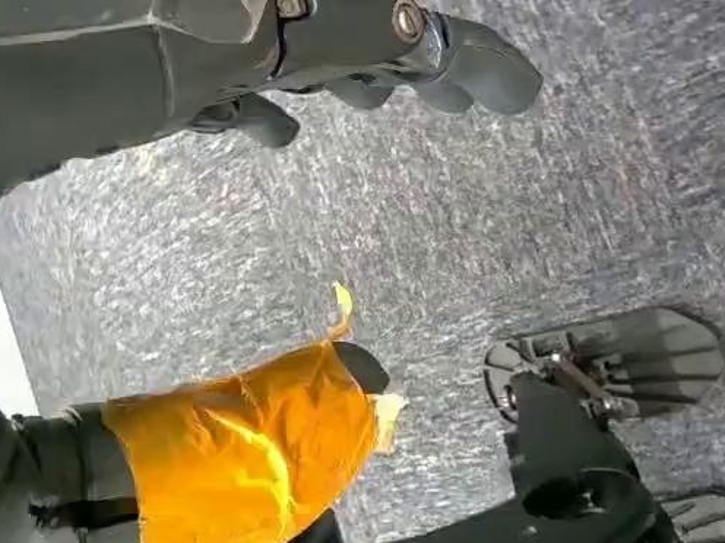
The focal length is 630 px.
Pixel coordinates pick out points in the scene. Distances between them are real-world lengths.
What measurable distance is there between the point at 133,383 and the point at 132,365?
3.7cm

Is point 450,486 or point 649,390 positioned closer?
point 649,390

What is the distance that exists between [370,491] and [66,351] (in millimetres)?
752

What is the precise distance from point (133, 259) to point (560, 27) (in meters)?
0.791

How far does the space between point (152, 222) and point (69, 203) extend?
0.243m

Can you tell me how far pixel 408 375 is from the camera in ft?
2.574

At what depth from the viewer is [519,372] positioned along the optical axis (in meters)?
0.666

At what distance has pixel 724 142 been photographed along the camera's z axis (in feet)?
1.769

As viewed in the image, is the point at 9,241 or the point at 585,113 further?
the point at 9,241

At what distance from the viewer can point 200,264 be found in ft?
3.235

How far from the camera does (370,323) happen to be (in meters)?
0.806

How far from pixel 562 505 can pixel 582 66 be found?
0.453 metres

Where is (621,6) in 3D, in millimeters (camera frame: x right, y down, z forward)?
(242, -247, 569)

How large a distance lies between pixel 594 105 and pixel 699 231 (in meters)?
0.154

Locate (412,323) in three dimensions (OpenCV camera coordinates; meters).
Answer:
(0.062, 0.063, 0.769)

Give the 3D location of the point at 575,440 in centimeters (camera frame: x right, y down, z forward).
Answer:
(12.2, 9.6, 35.5)

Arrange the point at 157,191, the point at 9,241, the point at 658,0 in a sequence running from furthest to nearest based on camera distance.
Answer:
the point at 9,241 > the point at 157,191 > the point at 658,0

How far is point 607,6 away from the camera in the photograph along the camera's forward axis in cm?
57.6

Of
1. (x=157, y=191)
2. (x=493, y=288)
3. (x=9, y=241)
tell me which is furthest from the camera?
(x=9, y=241)

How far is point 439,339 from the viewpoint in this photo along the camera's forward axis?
750mm

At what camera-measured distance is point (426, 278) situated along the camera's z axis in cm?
74.6

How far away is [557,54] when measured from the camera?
61.1cm

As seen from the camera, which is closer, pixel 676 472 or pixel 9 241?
pixel 676 472
